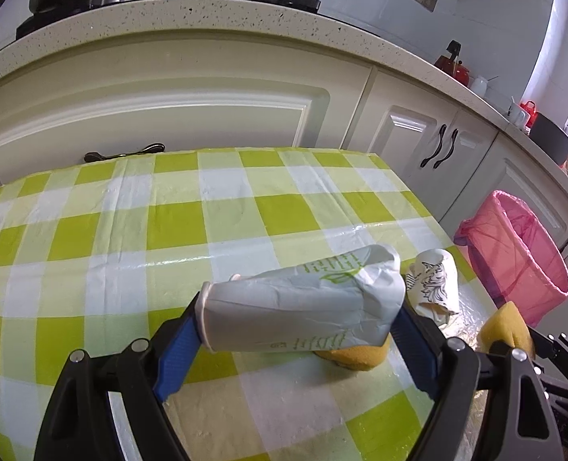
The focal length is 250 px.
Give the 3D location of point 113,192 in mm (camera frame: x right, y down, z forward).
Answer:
(-191, -42, 228)

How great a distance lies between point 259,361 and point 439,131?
23.43 inches

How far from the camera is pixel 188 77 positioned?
25.4 cm

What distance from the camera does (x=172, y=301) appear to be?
0.169 metres

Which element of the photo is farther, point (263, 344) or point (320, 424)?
point (320, 424)

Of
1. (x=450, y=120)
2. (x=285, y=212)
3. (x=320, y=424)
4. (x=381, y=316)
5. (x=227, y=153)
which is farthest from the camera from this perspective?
(x=450, y=120)

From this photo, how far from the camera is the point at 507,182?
0.546 m

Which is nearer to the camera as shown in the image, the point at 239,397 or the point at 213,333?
the point at 213,333

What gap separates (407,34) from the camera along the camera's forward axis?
74.0cm

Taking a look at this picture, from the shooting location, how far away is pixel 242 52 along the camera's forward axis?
0.249 metres

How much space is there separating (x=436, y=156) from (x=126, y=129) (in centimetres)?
66.9

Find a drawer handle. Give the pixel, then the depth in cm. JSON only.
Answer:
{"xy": [126, 152], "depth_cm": 29.5}

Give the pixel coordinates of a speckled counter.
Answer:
(219, 17)

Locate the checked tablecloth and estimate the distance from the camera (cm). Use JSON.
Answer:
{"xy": [138, 226], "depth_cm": 20.7}

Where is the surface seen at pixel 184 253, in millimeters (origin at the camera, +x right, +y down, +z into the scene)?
(-86, 19, 201)

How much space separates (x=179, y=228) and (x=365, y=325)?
0.600ft

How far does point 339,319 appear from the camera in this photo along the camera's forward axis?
9.8cm

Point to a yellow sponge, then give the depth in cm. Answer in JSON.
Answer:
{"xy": [352, 357], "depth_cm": 14.1}

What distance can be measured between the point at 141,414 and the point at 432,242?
335 millimetres

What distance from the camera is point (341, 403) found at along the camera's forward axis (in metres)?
0.140

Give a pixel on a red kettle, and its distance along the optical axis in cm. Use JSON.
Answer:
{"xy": [455, 65], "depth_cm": 62.2}

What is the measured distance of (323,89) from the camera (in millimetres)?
329
